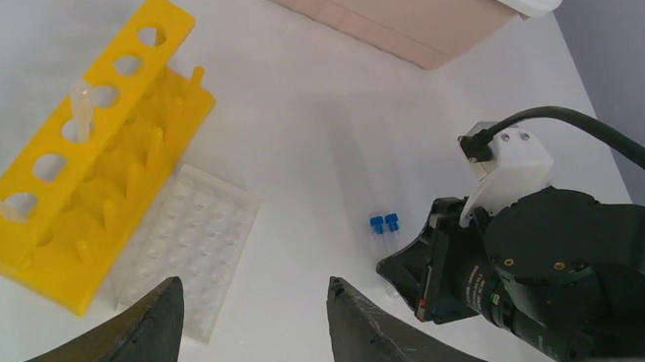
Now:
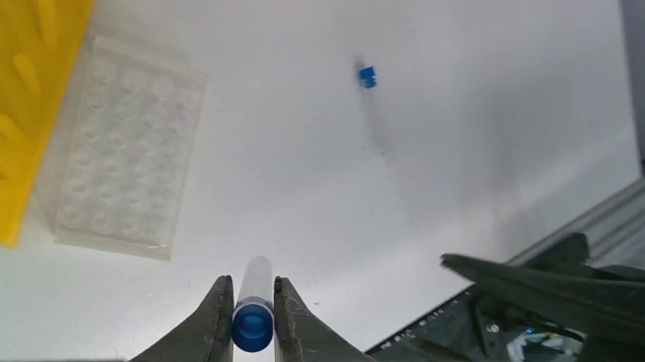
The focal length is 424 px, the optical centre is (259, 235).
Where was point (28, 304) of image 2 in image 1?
out of view
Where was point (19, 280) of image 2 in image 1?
hidden
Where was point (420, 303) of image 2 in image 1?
out of view
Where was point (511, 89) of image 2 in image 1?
hidden
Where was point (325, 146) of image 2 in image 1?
[357, 272]
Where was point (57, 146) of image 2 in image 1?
[136, 240]
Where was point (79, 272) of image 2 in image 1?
hidden
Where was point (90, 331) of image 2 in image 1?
out of view
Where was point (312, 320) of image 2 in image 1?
on the gripper
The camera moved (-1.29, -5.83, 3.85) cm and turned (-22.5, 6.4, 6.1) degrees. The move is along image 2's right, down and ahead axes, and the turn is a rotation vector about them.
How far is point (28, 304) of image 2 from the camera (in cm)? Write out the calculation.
Same point in image 1: out of view, so can't triangulate
Depth ~ 28.9 cm
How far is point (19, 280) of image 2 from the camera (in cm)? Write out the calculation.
Same point in image 1: hidden, so can't triangulate
Depth ~ 28.6 cm
